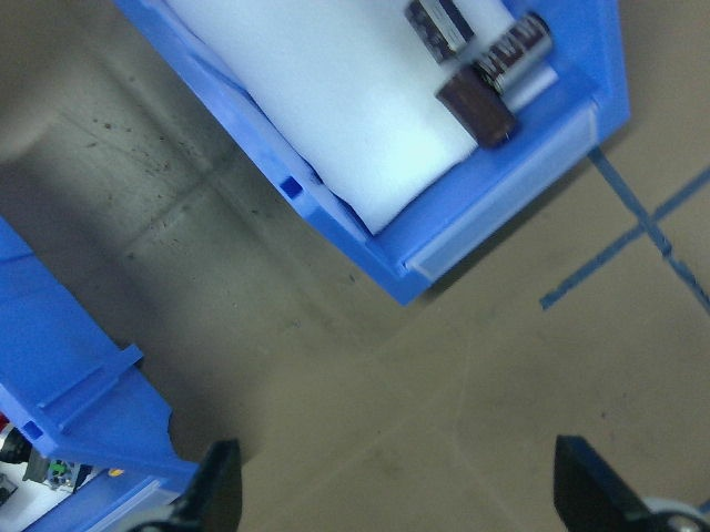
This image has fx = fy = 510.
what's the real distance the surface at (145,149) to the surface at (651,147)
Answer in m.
0.391 meters

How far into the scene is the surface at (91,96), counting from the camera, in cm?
39.1 centimeters

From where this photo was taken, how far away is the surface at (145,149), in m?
0.397 meters

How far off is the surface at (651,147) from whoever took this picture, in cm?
39.5 centimeters

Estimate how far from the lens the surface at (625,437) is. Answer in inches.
17.1 inches

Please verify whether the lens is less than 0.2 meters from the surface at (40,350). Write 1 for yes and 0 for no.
0

